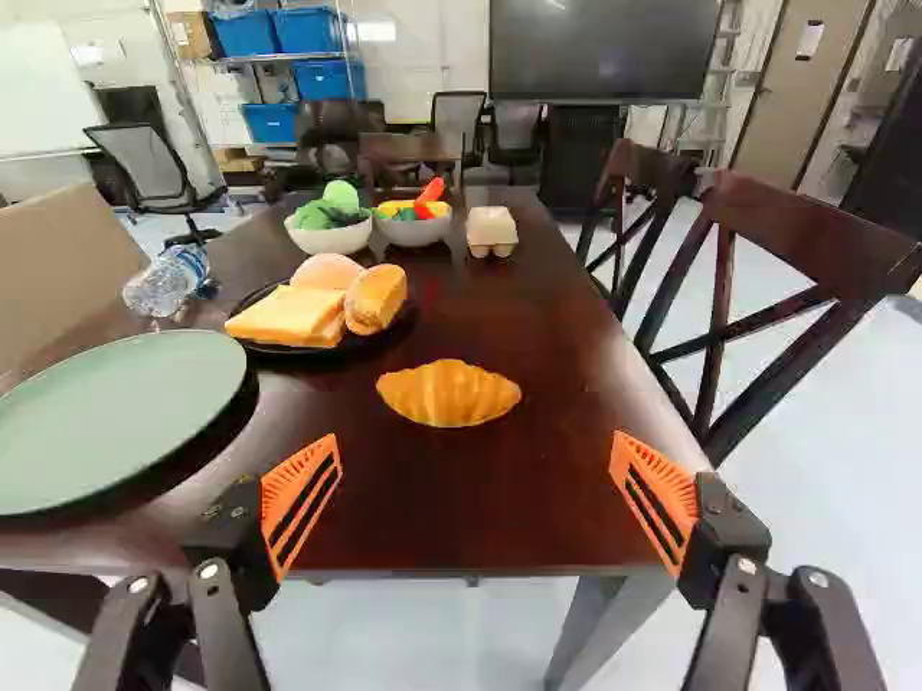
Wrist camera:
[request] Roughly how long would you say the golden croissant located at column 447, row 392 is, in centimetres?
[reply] That's around 13.9 cm.
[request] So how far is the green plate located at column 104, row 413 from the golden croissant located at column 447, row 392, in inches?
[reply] They're about 13.8 in apart.
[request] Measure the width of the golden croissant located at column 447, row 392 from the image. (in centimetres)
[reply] Somewhere near 6.5 cm.
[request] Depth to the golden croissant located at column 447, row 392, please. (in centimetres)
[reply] The depth is 31.8 cm.
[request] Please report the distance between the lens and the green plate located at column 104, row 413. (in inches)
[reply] 13.4 in.
